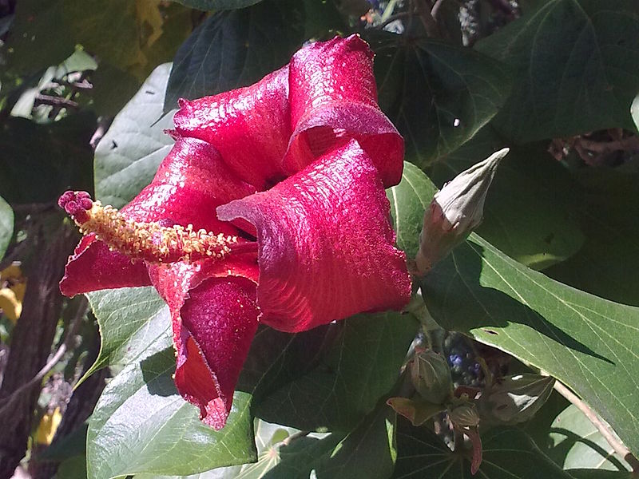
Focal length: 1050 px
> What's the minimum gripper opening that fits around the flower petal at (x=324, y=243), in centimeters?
The real-world width of the flower petal at (x=324, y=243) is close to 5 cm.
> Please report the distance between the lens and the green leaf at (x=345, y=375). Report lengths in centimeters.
The range from the camera to the green leaf at (x=345, y=375) is 37 cm.
